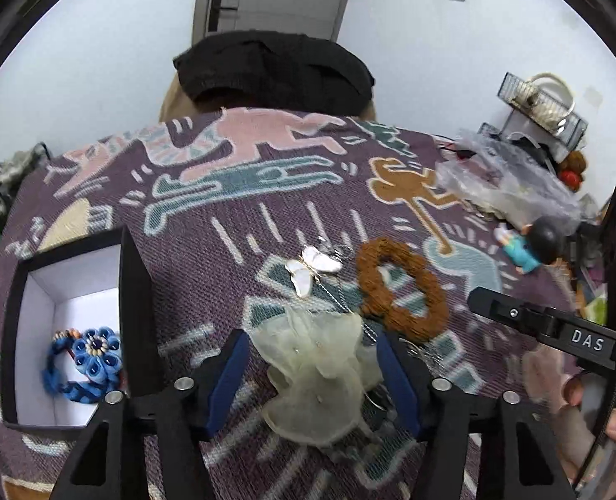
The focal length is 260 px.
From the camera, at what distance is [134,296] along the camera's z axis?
12.0 cm

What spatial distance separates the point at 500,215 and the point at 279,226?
331 millimetres

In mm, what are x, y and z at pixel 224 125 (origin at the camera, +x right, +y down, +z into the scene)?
(-121, -184, 329)

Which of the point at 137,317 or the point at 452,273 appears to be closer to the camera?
the point at 137,317

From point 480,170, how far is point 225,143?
1.287 feet

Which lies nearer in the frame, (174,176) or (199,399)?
(199,399)

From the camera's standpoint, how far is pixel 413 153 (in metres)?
0.414

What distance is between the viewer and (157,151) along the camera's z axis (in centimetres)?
29.0

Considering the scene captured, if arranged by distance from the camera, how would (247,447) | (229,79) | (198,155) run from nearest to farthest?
(247,447) → (198,155) → (229,79)

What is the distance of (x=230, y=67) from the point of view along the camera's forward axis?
1.364 ft

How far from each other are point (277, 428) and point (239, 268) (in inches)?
4.70

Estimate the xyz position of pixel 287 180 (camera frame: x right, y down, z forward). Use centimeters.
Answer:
(-2.3, -7.8, 28.1)

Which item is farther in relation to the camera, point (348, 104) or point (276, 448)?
point (348, 104)

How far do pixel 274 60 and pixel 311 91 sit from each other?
0.386 ft

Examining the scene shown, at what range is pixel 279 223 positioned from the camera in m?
0.234

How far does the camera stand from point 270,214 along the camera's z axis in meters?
0.240

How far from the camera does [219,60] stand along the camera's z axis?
16.07 inches

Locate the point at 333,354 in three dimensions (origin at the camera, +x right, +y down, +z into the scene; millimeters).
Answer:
(14, 59, 136)

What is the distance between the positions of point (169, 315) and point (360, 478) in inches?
6.55

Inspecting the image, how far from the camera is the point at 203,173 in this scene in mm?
270

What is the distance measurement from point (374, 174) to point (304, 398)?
0.287 meters

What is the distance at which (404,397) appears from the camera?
73 mm

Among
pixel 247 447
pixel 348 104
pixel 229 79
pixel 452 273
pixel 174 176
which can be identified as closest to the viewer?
pixel 247 447
